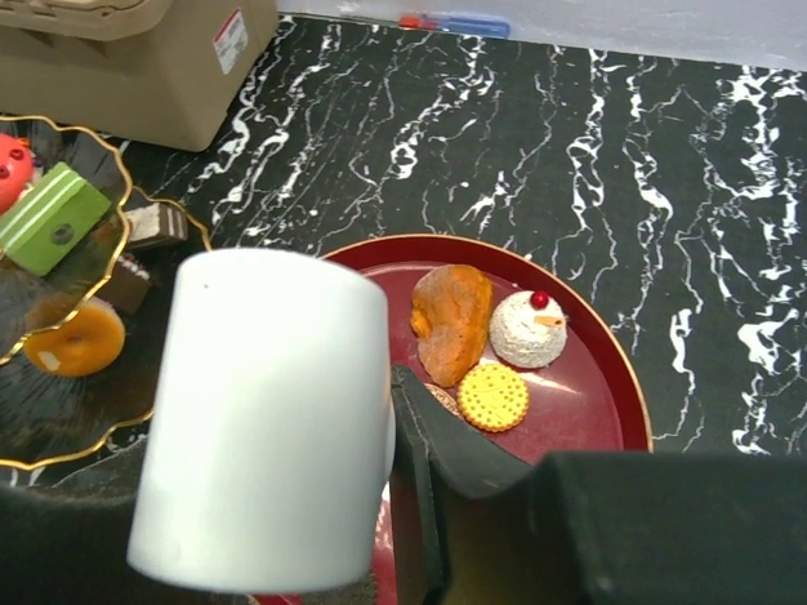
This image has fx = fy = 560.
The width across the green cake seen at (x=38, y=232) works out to 0.042 m.
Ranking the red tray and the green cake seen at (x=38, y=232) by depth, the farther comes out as the red tray.
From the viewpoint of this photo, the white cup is 0.079 m away.
